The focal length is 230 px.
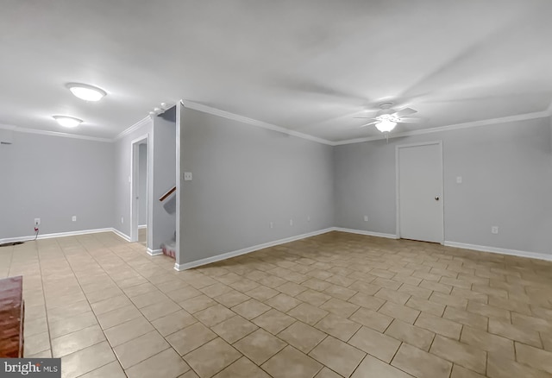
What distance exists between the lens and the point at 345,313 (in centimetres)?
220

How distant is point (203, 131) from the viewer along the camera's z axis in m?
3.55

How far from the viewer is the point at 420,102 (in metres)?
3.32

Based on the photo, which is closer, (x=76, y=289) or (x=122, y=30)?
(x=122, y=30)

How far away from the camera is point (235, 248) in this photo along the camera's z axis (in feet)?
13.1

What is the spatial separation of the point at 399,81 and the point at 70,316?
164 inches

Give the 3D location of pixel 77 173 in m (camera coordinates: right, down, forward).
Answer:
(-4.79, -0.36, 5.58)

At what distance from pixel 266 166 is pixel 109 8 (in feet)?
10.6

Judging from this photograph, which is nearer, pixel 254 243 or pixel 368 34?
pixel 368 34

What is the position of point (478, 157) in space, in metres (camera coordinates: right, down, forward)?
(3.78, -0.59, 4.34)

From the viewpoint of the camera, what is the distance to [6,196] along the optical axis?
4.77 meters

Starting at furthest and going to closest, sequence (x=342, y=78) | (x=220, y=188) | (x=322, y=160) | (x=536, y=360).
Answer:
1. (x=322, y=160)
2. (x=220, y=188)
3. (x=342, y=78)
4. (x=536, y=360)

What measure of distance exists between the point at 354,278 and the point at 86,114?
5023mm

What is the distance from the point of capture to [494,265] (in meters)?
3.51

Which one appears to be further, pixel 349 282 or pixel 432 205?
pixel 432 205

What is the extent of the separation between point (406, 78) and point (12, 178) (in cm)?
737

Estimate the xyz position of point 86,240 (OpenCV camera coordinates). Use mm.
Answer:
(-4111, 1114, 5035)

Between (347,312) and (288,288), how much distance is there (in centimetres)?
74

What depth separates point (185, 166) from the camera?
11.0 ft

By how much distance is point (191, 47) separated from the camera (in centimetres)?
203

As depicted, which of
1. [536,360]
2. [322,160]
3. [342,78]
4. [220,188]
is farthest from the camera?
[322,160]

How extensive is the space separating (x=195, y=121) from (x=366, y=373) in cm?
344

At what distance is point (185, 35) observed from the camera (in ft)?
6.10
